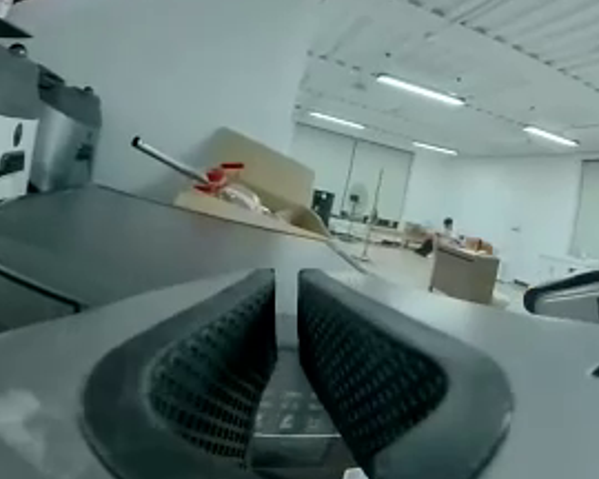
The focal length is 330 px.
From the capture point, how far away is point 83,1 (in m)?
1.174

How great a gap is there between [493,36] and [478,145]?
9.667ft

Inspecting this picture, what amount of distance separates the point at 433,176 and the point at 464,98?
6.335ft

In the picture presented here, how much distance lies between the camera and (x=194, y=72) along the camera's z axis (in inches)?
57.31

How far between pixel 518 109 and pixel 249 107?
3952 millimetres

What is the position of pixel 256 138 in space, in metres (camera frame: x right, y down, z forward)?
(-0.220, -0.500, 1.638)

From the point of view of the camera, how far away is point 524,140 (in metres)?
4.458

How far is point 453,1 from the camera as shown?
1993 mm

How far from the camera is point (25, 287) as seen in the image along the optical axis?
253 millimetres

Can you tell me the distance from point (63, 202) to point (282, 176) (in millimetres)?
1212

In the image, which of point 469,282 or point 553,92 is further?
point 469,282

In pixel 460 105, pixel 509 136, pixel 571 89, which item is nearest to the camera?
pixel 571 89

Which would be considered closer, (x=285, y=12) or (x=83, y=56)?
(x=83, y=56)

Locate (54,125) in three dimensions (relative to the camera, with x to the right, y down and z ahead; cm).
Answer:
(-84.1, -32.7, 93.9)

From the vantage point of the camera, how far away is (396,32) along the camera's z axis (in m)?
2.650

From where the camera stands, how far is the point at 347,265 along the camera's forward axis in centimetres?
66.3

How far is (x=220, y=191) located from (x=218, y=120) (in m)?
0.683

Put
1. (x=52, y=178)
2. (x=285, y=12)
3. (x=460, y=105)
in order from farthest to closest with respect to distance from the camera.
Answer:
(x=460, y=105) > (x=285, y=12) > (x=52, y=178)

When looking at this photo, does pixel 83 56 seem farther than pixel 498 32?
No

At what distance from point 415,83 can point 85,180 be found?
12.157 ft

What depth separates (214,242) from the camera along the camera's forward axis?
0.579m

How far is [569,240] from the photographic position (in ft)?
15.671

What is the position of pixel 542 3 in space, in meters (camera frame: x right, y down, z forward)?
(1.820, -1.508, 1.696)
